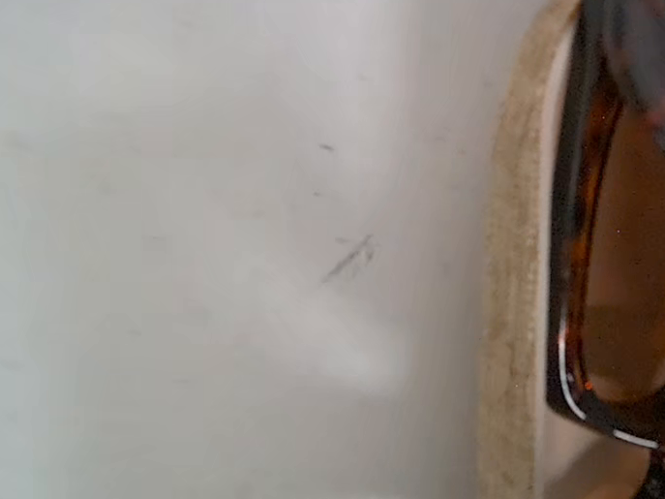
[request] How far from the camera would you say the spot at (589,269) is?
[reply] 79 mm
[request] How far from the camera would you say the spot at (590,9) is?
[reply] 69 mm
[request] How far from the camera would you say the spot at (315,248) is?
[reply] 95 mm
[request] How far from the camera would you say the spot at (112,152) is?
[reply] 88 mm
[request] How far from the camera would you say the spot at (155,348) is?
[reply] 94 mm
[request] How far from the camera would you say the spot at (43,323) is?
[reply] 90 mm
